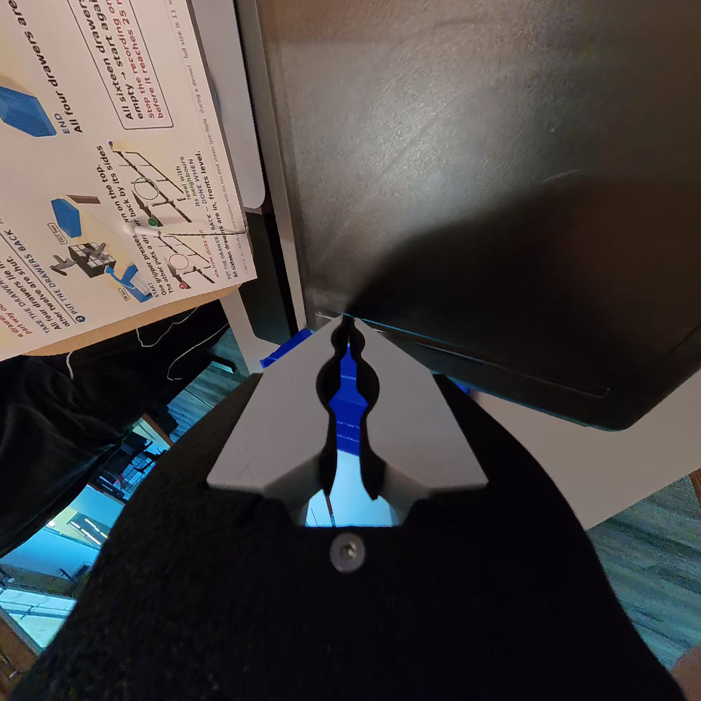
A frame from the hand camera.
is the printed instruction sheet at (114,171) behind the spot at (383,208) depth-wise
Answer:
yes
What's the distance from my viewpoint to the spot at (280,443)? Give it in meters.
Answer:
0.074 m
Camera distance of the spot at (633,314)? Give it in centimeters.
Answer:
9.5 cm
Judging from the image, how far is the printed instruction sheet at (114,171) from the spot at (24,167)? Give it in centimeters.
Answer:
4.9 cm
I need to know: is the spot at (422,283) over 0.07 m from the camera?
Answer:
yes
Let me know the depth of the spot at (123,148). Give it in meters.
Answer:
0.219 m
